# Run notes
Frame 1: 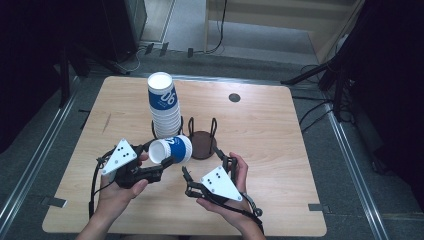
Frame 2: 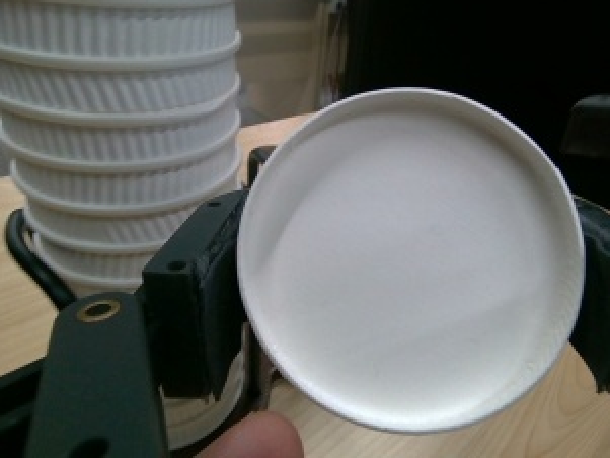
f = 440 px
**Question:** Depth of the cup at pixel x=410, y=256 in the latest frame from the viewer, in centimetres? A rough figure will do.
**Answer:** 9 centimetres, roughly.

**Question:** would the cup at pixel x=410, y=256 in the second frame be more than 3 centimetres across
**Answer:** Yes

